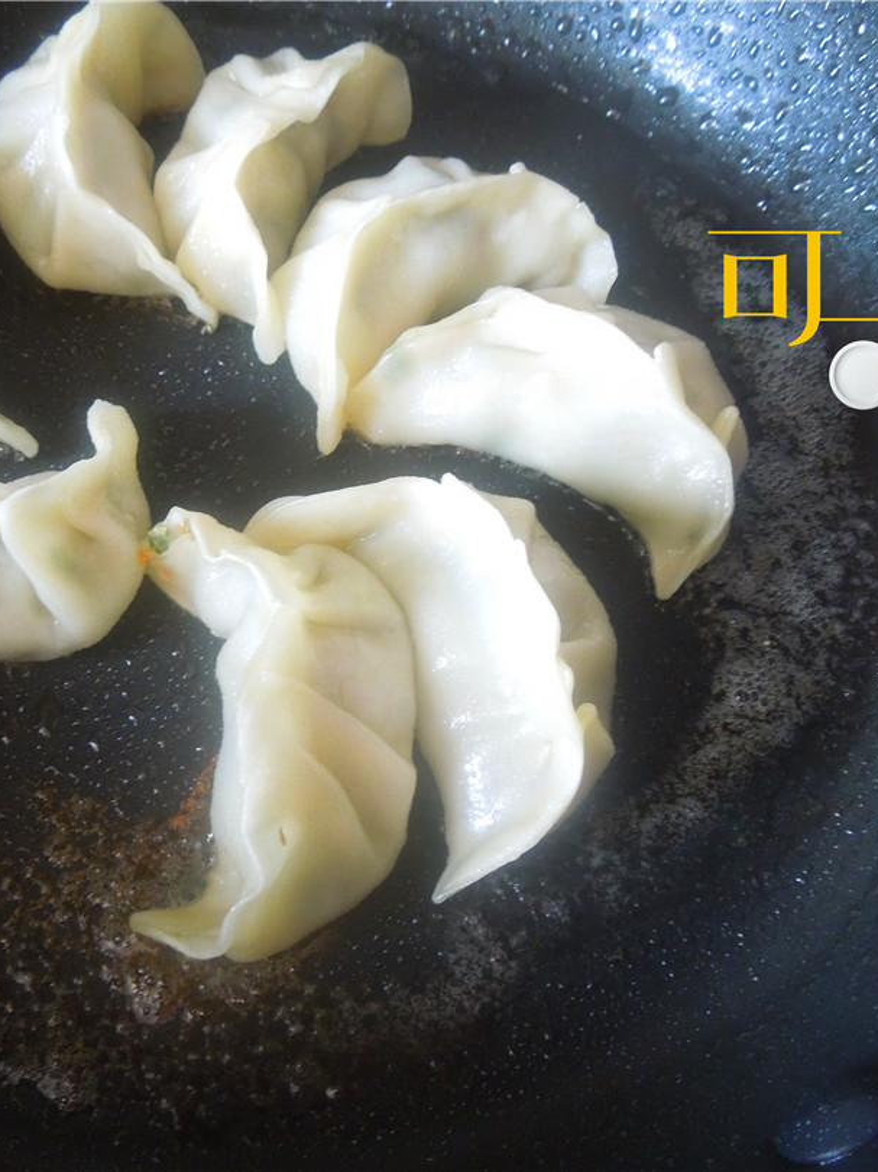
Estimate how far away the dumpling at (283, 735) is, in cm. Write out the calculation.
Endpoints: (223, 524), (203, 959)
Actual span ≈ 7.0 cm
Span in the image = sqrt((223 - 203)^2 + (959 - 524)^2) = 435 px
Focal length ≈ 1130 px
Distance from the camera = focal length * actual span / span in the image = 1130 * 7.0 / 435 = 18.2 cm
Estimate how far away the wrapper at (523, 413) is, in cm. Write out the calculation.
Endpoints: (384, 351), (726, 536)
Actual span ≈ 7.2 cm
Span in the image = sqrt((726 - 384)^2 + (536 - 351)^2) = 389 px
Distance from the camera = focal length * actual span / span in the image = 1130 * 7.2 / 389 = 20.9 cm
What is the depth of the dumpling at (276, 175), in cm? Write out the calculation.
Endpoints: (370, 42), (217, 310)
Actual span ≈ 6.5 cm
Span in the image = sqrt((370 - 217)^2 + (310 - 42)^2) = 309 px
Distance from the camera = focal length * actual span / span in the image = 1130 * 6.5 / 309 = 23.8 cm
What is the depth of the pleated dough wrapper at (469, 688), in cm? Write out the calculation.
Endpoints: (295, 496), (491, 873)
Actual span ≈ 7.0 cm
Span in the image = sqrt((491 - 295)^2 + (873 - 496)^2) = 425 px
Distance from the camera = focal length * actual span / span in the image = 1130 * 7.0 / 425 = 18.6 cm
